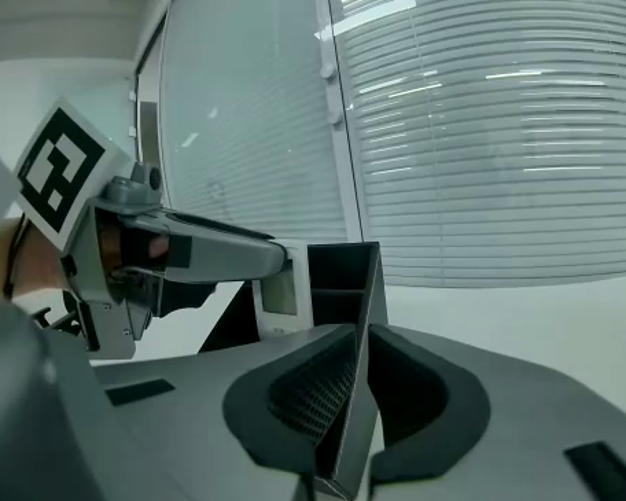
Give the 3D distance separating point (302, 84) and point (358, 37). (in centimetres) 16.2cm
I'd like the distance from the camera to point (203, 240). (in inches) 5.0in
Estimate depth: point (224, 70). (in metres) 0.531m
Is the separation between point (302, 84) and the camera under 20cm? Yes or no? no
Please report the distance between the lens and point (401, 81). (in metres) 0.278m
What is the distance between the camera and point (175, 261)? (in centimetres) 12.2cm
